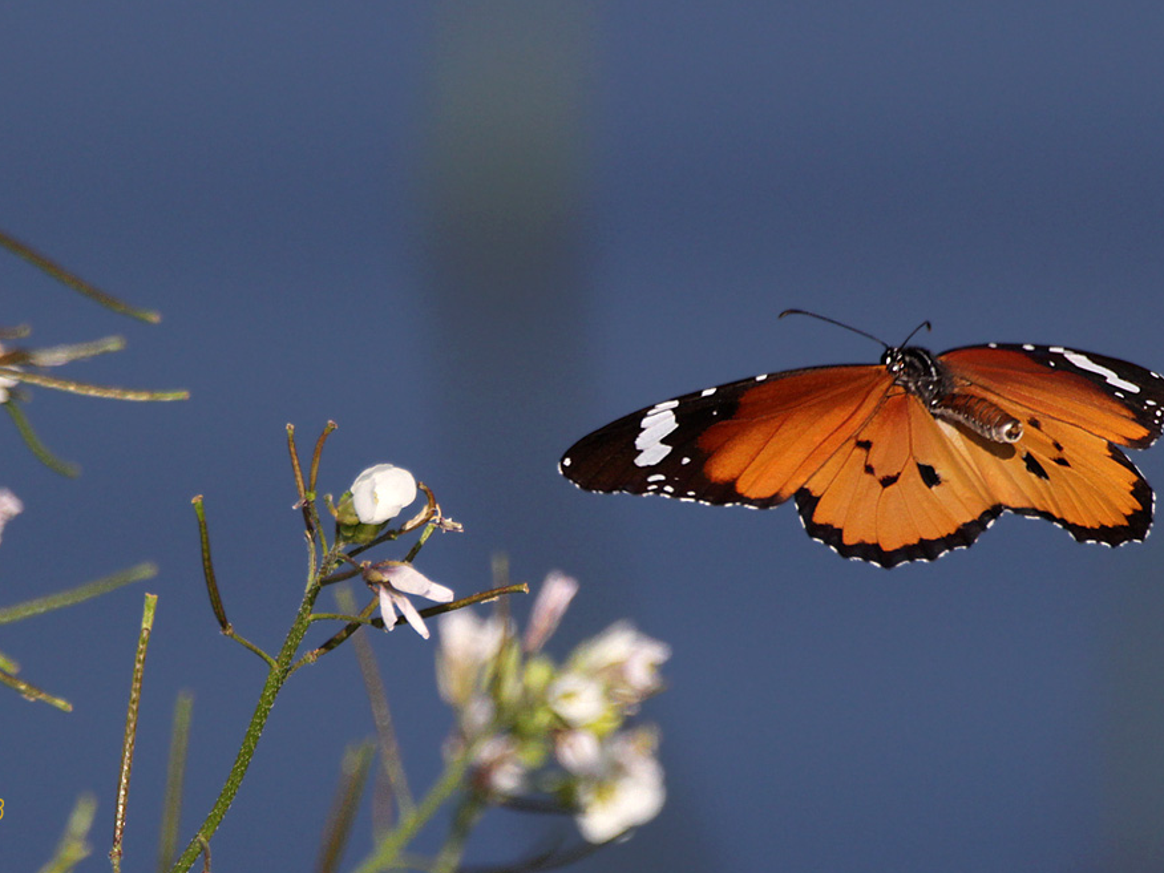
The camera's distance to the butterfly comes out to 219 mm.
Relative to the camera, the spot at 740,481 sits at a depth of 207 mm.
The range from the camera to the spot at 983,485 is 216 mm.
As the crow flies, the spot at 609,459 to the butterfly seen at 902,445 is 48 mm.
